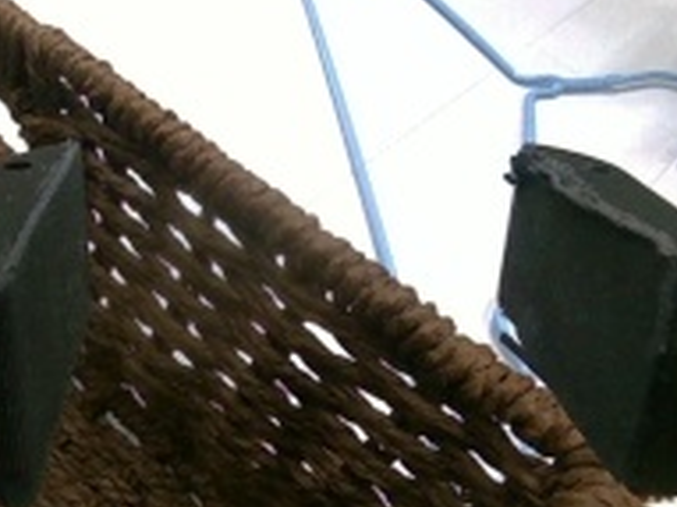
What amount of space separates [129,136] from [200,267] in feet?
0.104

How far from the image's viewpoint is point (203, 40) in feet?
1.183

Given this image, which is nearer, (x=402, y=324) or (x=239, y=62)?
(x=402, y=324)

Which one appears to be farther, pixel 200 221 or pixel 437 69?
pixel 437 69

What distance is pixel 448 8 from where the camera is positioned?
419mm

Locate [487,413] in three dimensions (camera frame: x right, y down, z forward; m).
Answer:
(0.024, 0.026, 0.129)

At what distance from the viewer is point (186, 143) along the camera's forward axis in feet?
0.498

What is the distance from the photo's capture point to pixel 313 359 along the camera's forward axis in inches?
6.05

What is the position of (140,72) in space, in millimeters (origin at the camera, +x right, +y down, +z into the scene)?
(-89, -81, 337)

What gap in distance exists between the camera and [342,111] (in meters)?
0.347

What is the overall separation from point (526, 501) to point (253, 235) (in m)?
0.067

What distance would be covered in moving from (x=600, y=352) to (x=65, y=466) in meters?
0.170

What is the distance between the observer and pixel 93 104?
0.533ft

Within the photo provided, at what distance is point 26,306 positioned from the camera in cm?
8.0

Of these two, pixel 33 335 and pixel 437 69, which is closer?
pixel 33 335

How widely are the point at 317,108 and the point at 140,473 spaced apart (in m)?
0.189

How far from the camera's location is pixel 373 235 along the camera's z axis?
12.00 inches

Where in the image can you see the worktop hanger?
(331, 72)
